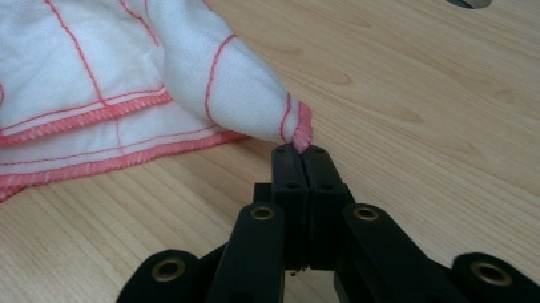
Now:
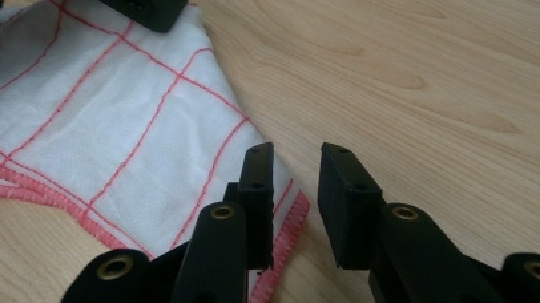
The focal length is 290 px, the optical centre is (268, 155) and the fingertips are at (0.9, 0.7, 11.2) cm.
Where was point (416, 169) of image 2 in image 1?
[340, 150]
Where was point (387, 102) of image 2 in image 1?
[318, 95]
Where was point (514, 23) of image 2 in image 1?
[423, 35]
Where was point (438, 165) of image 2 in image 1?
[357, 147]
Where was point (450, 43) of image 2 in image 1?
[373, 48]
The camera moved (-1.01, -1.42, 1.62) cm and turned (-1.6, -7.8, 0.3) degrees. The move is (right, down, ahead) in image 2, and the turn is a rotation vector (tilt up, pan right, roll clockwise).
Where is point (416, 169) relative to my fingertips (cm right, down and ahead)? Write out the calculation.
Match in image 1: (340, 150)
Lens distortion: small
Without the rotation = (340, 150) rotated by (1.6, 7.8, -0.3) degrees = (384, 141)
Disparity in x = 384 − 416 = -32 px
Pixels from centre = 384 − 268 = 116 px
Depth = (focal length × move right − pixels from centre × move ahead) ÷ disparity = (290 × (-1.01) − 116 × 1.62) ÷ (-32) = (-292.9 − 187.92) ÷ (-32) = -480.82 ÷ (-32) = 15.0 cm
Right of the camera = (x − centre x) × depth ÷ focal length = (416 − 268) × 15.0 ÷ 290 = 7.7 cm
Down from the camera = (y − centre y) × depth ÷ focal length = (169 − 155) × 15.0 ÷ 290 = 0.7 cm
From the fingertips = (right, down, depth) − fingertips = (7.7, 0.7, 15.0) − (0.9, 0.7, 11.2) = (6.8, 0.0, 3.8) cm
If I closed now, would that point be between the fingertips? no
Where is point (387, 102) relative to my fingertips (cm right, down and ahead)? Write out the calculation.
Match in image 1: (318, 95)
Lens distortion: small
Without the rotation = (318, 95) rotated by (1.6, 7.8, -0.3) degrees = (360, 84)
Disparity in x = 360 − 387 = -27 px
Pixels from centre = 360 − 268 = 92 px
Depth = (focal length × move right − pixels from centre × move ahead) ÷ disparity = (290 × (-1.01) − 92 × 1.62) ÷ (-27) = (-292.9 − 149.04) ÷ (-27) = -441.94 ÷ (-27) = 16.4 cm
Right of the camera = (x − centre x) × depth ÷ focal length = (387 − 268) × 16.4 ÷ 290 = 6.7 cm
Down from the camera = (y − centre y) × depth ÷ focal length = (102 − 155) × 16.4 ÷ 290 = -3.0 cm
From the fingertips = (right, down, depth) − fingertips = (6.7, -3.0, 16.4) − (0.9, 0.7, 11.2) = (5.8, -3.7, 5.2) cm
If I closed now, would that point be between the fingertips? no
